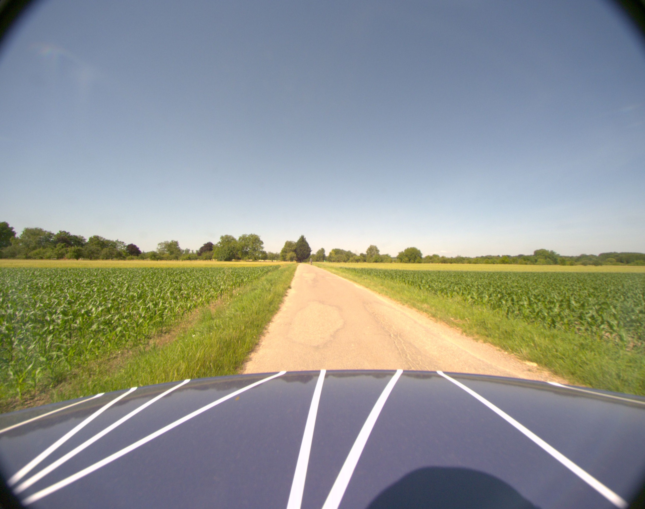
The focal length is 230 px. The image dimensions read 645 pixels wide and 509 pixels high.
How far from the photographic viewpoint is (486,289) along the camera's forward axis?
11566 mm

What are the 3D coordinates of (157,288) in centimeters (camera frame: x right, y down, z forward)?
(-769, 148, 1050)

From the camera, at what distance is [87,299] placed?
310 inches

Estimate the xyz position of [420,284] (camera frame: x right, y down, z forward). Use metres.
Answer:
(5.29, 1.53, 12.44)

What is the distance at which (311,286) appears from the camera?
1200cm

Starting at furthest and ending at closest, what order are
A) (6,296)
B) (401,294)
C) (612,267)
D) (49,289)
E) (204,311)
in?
(612,267) → (49,289) → (6,296) → (401,294) → (204,311)

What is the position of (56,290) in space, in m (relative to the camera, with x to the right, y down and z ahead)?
(-12.97, 1.62, 11.01)

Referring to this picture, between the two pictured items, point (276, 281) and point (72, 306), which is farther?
point (276, 281)

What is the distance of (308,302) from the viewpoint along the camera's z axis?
26.3 feet

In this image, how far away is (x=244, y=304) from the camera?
6521 millimetres

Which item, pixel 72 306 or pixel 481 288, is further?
pixel 481 288

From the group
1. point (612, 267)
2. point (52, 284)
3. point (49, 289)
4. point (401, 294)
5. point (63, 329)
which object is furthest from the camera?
point (612, 267)

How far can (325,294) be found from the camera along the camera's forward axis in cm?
956

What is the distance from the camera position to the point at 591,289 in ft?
45.5

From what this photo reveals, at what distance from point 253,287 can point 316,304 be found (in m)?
4.34

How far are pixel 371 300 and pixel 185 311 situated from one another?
20.1 ft

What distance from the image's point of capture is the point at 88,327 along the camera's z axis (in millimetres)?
4948

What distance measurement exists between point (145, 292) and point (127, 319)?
16.1 ft

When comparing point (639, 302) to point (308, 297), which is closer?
point (308, 297)

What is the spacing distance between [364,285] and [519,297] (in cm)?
666

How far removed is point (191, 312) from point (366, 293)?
6802mm

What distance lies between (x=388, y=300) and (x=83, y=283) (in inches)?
643

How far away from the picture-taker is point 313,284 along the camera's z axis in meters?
13.0
